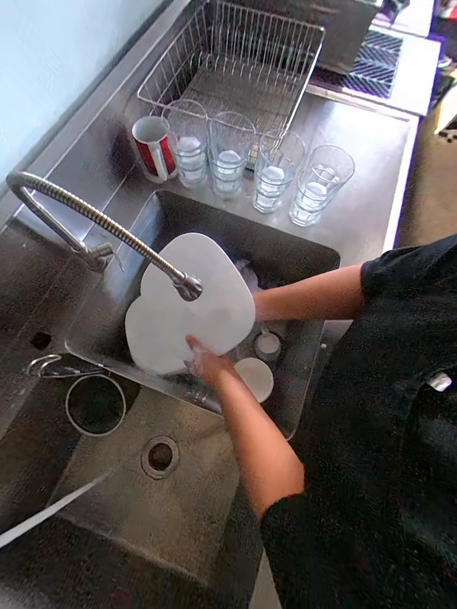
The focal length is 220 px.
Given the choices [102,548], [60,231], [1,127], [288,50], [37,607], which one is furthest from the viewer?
[1,127]

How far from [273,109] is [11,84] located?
0.909m

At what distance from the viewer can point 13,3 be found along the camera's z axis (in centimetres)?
62.2

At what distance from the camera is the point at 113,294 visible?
598mm

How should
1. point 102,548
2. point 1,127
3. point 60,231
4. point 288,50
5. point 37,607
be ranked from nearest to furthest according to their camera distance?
point 60,231 < point 37,607 < point 102,548 < point 288,50 < point 1,127

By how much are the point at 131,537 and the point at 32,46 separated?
150.5cm

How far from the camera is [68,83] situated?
78.7 centimetres

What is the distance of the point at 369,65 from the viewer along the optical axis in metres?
0.694

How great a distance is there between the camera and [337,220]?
0.961m

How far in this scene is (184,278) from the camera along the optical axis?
0.344 metres

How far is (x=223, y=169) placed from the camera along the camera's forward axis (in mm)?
494

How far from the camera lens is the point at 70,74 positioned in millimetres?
773

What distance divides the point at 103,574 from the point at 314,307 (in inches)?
31.14

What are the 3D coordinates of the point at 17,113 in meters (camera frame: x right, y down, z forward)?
(-0.781, -0.710, 0.808)

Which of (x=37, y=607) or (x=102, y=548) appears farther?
(x=102, y=548)

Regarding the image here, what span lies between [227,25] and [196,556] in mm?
1502

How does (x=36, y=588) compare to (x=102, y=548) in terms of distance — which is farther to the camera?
(x=102, y=548)

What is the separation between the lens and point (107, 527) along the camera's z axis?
581 millimetres

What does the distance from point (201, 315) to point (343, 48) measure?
3.167 feet

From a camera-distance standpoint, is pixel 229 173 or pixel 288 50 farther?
pixel 288 50

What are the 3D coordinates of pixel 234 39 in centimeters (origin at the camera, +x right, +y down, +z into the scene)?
(1.8, -80.9, 66.5)

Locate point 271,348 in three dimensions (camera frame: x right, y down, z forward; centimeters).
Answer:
(13.4, 13.8, 68.1)

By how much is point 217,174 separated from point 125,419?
73.0cm
